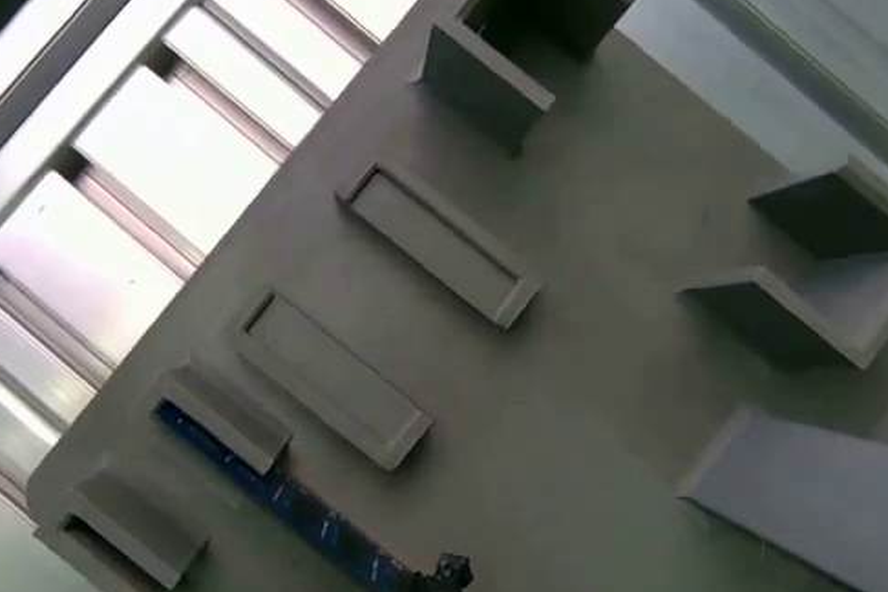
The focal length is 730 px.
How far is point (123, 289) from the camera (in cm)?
20.4
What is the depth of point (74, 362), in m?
0.206
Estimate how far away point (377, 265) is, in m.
0.199
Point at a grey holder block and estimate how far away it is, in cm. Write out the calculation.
Location: (386, 196)
Opposite edges: (359, 174), (526, 305)
Size in the image = sqrt((526 - 359)^2 + (305 - 174)^2) = 212 px
Actual size: about 5.5 cm
Depth = focal length * actual size / size in the image = 730 * 5.5 / 212 = 18.9 cm
